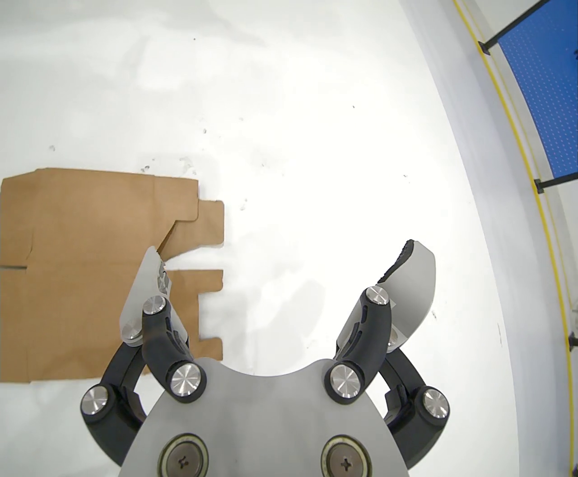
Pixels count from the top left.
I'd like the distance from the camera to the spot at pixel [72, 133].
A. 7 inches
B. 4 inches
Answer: A. 7 inches
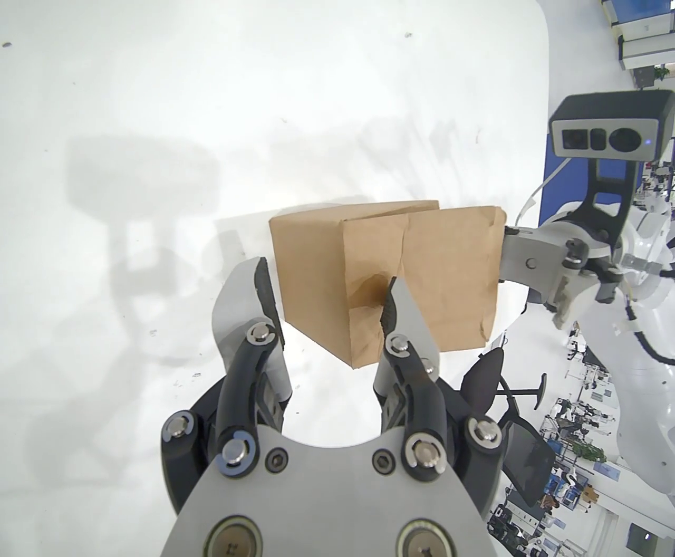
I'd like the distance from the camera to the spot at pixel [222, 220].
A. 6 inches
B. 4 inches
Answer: A. 6 inches
